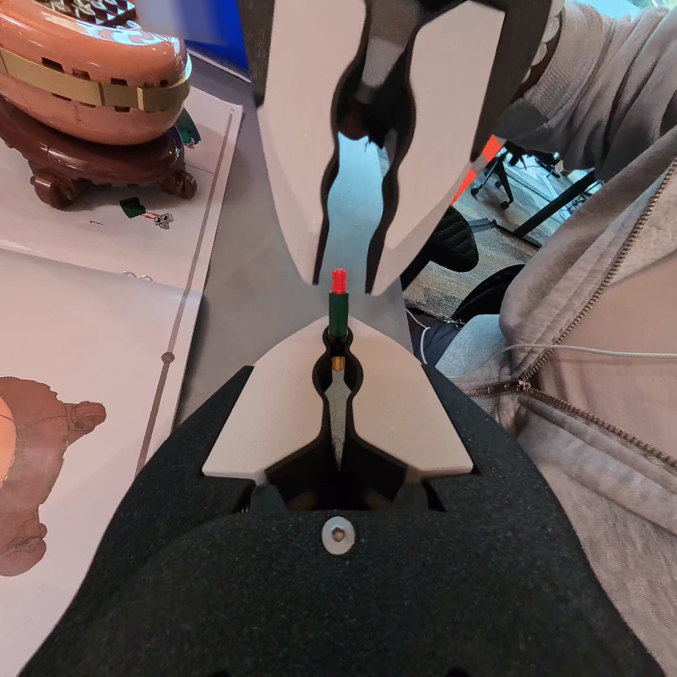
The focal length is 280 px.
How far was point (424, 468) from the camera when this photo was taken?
0.210ft

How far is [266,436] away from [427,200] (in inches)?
3.57

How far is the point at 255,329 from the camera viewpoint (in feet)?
0.523

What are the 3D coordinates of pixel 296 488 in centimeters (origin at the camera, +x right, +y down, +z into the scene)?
(-1.0, 3.7, 7.1)

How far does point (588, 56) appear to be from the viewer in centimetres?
21.4

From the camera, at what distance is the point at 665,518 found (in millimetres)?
128

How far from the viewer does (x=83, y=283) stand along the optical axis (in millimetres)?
129

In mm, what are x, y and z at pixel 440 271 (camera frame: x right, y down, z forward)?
(571, -377, 1594)

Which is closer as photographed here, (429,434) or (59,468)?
(429,434)

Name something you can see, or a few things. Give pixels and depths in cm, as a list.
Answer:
- thin Lego rod assembly (338, 307): 10.2 cm
- grey table (234, 278): 16.8 cm
- open instruction booklet (91, 329): 12.2 cm
- salmon-coloured Lego bowl model (84, 73): 10.3 cm
- grey zip hoodie (586, 366): 17.9 cm
- dark brown footed stand (102, 168): 13.4 cm

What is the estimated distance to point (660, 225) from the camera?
0.541ft

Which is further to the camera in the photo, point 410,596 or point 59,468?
point 59,468

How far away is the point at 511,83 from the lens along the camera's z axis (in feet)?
0.298

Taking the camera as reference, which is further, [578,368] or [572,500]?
[578,368]

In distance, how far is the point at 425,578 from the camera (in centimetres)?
4.5

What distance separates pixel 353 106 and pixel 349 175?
158mm

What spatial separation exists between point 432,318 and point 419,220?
0.978ft

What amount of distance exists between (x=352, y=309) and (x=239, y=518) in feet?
0.527
